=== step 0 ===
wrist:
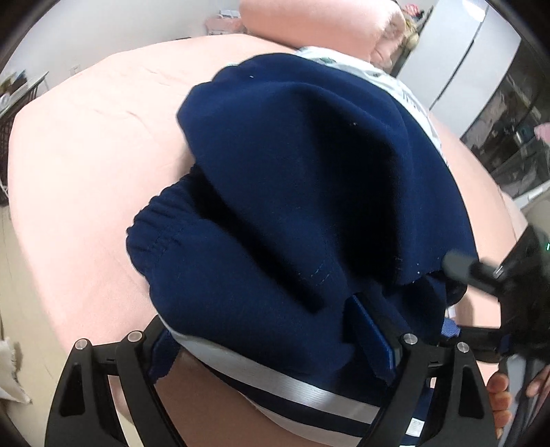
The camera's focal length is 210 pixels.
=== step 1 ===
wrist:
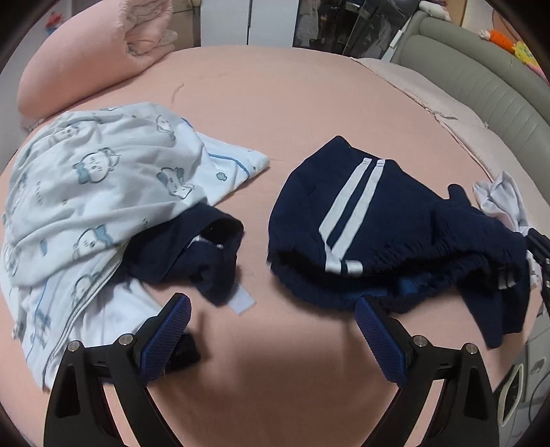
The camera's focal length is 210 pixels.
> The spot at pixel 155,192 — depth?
13.2 centimetres
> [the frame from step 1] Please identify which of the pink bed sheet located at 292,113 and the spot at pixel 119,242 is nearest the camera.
The spot at pixel 119,242
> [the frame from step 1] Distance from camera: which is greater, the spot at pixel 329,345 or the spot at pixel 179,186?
The spot at pixel 179,186
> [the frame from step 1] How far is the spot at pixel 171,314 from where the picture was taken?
8.5 centimetres
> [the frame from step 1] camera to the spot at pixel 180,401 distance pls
9.7 centimetres
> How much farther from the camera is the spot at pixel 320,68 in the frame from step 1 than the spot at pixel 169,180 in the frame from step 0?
40.8 centimetres
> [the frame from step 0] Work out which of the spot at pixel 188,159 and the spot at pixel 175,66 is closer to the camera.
The spot at pixel 188,159
